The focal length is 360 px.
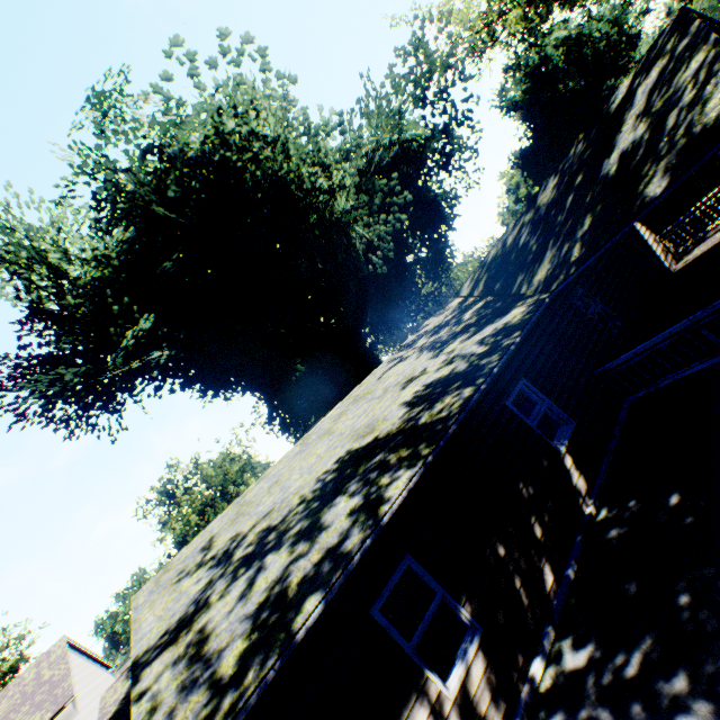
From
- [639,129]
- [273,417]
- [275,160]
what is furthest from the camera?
[273,417]

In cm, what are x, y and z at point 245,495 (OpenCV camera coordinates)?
(-315, 374, 994)

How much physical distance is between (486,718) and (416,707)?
108cm

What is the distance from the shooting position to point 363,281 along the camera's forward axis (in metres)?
21.2

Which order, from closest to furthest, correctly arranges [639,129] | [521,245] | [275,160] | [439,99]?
[639,129], [521,245], [275,160], [439,99]

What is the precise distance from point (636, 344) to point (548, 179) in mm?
5999

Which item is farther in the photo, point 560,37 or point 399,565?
point 560,37

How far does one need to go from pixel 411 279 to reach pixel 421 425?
53.7 ft

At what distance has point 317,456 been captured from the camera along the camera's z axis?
8.87m

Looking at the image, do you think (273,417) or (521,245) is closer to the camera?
(521,245)

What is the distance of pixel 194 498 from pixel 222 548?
40.3 metres

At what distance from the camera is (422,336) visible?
13.6m

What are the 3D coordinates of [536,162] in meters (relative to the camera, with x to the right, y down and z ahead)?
(34.75, -38.97, 71.06)

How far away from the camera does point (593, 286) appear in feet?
38.5

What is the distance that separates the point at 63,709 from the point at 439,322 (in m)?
35.3

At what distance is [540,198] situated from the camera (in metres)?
11.8

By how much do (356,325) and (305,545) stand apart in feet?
59.3

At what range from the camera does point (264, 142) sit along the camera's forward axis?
1462 centimetres

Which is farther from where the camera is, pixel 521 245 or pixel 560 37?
pixel 560 37

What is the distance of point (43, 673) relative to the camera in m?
27.1

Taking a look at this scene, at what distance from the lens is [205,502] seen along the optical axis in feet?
144

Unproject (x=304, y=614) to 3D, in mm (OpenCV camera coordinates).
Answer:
(-622, 2845, 4020)

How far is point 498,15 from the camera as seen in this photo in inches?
980
